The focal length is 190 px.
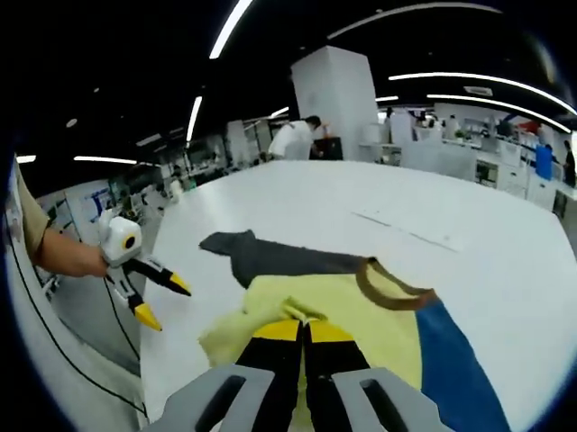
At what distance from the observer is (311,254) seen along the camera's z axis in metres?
0.367

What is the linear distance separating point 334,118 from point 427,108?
4.157 metres

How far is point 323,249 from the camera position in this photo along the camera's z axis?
0.375 meters

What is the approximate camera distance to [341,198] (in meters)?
0.611

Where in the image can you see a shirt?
(451, 360)

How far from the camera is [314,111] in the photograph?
282.6 cm

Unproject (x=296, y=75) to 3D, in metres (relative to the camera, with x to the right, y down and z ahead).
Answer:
(-0.020, -2.963, 2.757)

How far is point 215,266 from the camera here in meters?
0.389

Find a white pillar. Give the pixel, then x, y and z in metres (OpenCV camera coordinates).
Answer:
(338, 90), at (0.630, -2.139, 2.297)

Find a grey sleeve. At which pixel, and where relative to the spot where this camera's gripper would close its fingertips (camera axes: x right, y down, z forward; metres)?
(271, 256), offset (-0.063, -0.003, 0.255)

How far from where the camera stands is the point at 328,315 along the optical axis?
0.749ft

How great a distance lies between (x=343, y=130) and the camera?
8.367 ft

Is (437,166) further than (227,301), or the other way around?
(437,166)

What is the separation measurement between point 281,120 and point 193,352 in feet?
19.093

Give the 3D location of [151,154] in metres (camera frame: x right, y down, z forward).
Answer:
(-4.307, -2.259, 4.126)

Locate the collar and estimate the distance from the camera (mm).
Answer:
[389, 285], 251 mm

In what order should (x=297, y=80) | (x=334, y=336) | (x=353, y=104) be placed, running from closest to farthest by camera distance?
(x=334, y=336) < (x=353, y=104) < (x=297, y=80)

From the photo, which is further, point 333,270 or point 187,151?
point 187,151

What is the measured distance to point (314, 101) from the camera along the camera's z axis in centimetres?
272.9

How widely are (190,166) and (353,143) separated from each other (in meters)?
4.485

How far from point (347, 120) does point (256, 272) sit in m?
2.905
